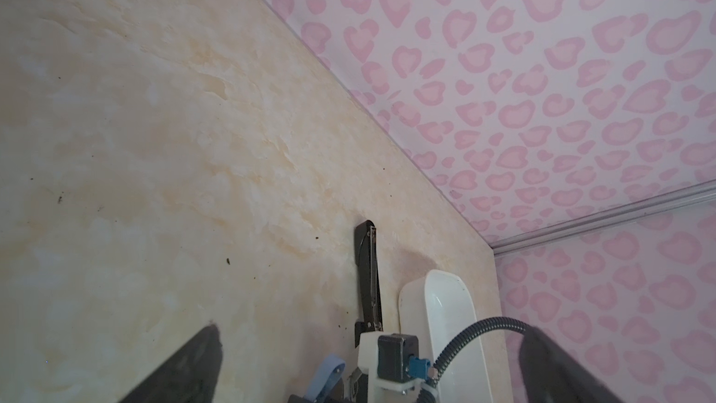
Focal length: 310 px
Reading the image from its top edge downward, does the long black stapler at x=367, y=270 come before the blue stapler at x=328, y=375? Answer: yes
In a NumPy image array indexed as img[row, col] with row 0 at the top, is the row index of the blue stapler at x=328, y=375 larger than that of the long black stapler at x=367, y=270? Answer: yes
